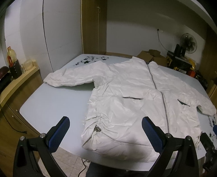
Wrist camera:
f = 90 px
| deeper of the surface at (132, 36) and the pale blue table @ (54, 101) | The surface at (132, 36). |
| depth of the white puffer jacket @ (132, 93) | 327 mm. |
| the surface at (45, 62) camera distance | 480 mm. |
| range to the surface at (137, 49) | 1697 mm. |
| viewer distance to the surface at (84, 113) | 298 mm. |
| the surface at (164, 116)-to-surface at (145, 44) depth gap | 1334 mm. |
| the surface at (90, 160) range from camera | 173 mm. |
